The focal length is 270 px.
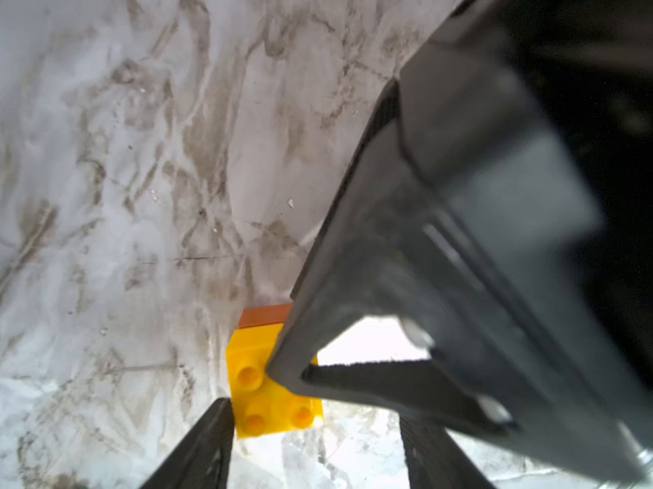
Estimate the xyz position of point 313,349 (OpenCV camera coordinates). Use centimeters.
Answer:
(-0.3, 2.4, 6.7)

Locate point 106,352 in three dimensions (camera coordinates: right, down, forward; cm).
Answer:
(-10.4, 4.8, 12.5)

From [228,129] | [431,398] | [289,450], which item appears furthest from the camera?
[289,450]

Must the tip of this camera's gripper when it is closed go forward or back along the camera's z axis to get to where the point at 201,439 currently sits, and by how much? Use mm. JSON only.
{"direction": "back", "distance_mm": 22}

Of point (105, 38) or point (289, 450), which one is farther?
point (289, 450)

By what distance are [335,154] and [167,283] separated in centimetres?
9.5

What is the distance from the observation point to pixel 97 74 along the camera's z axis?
10.9 cm

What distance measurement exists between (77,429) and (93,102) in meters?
0.143

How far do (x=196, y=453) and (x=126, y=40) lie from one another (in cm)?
13.9

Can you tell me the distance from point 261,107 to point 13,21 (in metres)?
0.094

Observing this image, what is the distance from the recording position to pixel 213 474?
0.250ft

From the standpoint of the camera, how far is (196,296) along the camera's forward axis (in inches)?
5.00

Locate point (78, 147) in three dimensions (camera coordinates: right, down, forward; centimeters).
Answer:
(-10.2, -3.8, 11.1)

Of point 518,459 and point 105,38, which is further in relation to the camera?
point 518,459

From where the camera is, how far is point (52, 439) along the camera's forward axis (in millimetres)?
127

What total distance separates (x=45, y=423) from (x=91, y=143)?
0.127 meters

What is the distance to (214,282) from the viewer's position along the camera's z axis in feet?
0.418

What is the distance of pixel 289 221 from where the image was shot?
0.128 metres

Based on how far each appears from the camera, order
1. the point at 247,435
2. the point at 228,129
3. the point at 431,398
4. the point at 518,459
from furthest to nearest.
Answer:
the point at 518,459
the point at 228,129
the point at 247,435
the point at 431,398

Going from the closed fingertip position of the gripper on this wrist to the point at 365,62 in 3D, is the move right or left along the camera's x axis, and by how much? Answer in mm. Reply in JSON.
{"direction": "right", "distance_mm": 20}

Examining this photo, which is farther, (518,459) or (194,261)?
(518,459)

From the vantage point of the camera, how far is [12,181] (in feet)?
0.358

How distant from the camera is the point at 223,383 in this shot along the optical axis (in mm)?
136

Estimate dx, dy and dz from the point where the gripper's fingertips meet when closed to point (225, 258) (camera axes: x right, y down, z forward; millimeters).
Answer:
(-44, -47, 33)

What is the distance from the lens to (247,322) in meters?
0.113

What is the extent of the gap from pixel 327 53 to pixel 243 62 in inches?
1.40

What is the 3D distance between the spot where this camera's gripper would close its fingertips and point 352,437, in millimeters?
77
